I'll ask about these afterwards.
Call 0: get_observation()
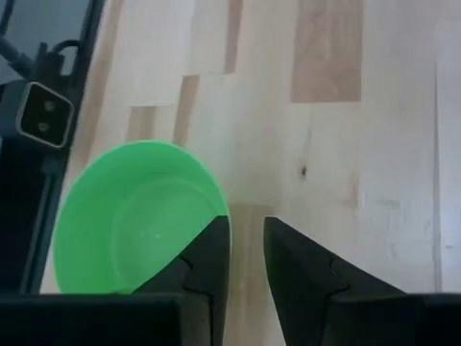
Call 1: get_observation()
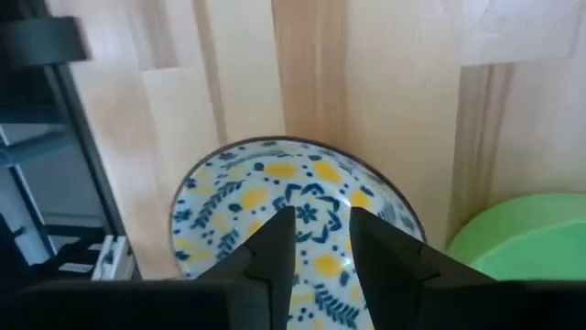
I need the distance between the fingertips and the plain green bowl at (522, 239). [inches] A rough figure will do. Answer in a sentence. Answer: The plain green bowl at (522, 239) lies roughly 3 inches from the fingertips.
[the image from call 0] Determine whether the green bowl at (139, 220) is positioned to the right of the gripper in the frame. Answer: No.
